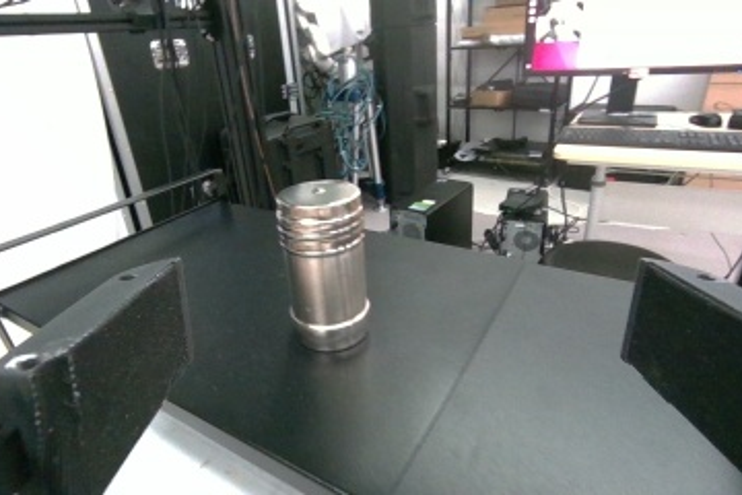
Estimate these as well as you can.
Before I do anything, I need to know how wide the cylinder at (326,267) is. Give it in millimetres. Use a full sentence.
The span of the cylinder at (326,267) from edge to edge is 36 millimeters.

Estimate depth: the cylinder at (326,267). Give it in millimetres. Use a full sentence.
From the lens, the cylinder at (326,267) is about 209 millimeters away.

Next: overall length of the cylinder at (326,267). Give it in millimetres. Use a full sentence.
In real life, the cylinder at (326,267) is about 87 millimeters long.

